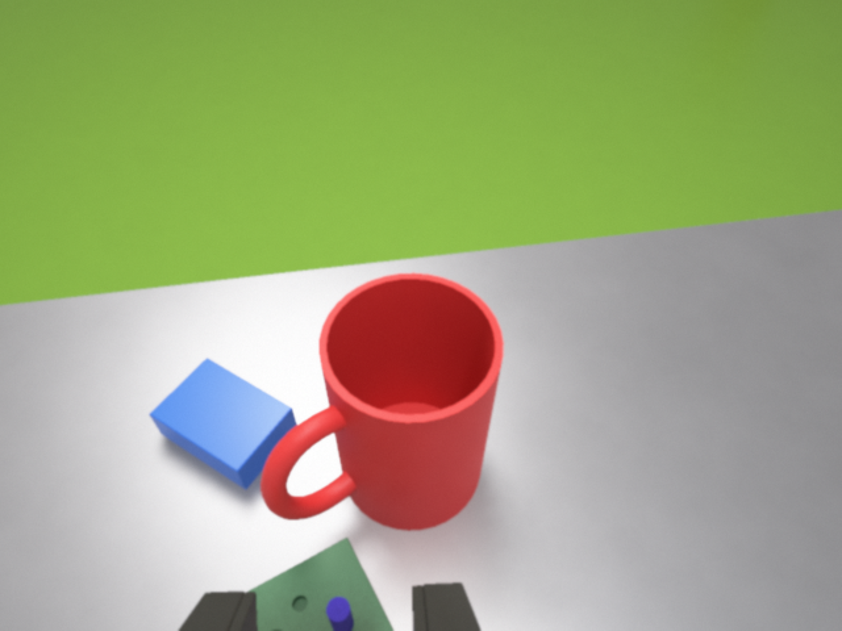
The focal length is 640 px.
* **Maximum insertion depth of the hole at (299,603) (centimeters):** 0.5 cm
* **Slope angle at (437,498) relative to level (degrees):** 90°
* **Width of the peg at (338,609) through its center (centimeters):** 0.9 cm
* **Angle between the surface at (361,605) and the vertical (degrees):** 90°
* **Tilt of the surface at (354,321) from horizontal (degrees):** 90°
